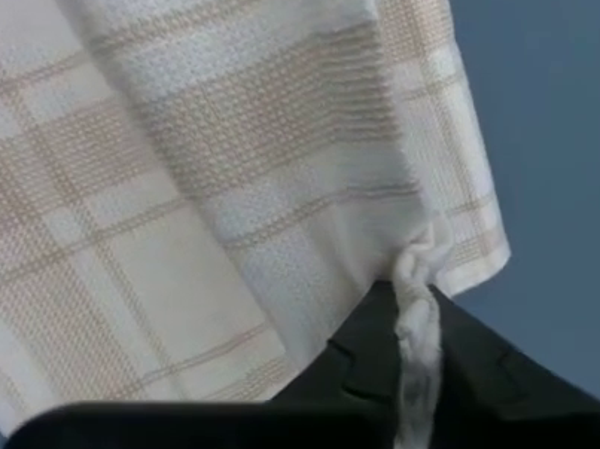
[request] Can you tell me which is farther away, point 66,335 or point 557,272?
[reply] Point 557,272.
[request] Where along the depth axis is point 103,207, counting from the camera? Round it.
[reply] 14 centimeters.
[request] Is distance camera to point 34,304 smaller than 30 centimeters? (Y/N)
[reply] Y.
